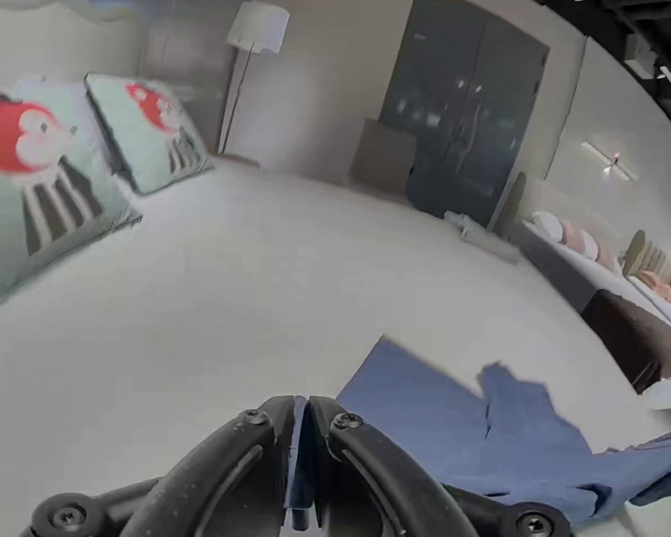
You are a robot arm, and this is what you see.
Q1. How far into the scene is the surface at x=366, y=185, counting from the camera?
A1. Looks like 1.908 meters.

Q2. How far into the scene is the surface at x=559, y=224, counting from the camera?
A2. Looks like 2.430 meters.

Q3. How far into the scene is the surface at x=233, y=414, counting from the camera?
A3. Looks like 0.297 meters.

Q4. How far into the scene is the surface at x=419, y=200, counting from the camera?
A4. Looks like 2.937 meters.

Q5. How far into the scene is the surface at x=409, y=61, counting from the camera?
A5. Looks like 2.300 meters.

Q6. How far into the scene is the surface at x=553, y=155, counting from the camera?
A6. Looks like 2.608 meters.

